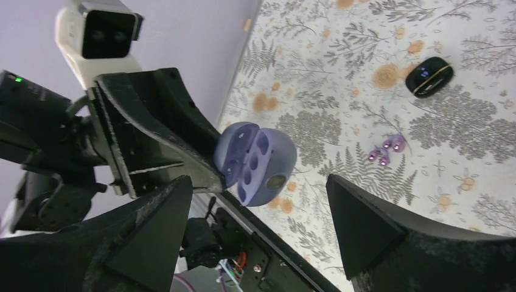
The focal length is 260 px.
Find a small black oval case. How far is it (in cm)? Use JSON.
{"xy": [431, 76], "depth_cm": 34.2}
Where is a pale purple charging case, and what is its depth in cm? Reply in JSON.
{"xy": [255, 157], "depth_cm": 18.1}
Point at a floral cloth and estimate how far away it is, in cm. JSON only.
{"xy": [334, 53], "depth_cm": 48.2}
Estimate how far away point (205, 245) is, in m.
0.478
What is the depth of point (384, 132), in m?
0.398
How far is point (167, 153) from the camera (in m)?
0.197
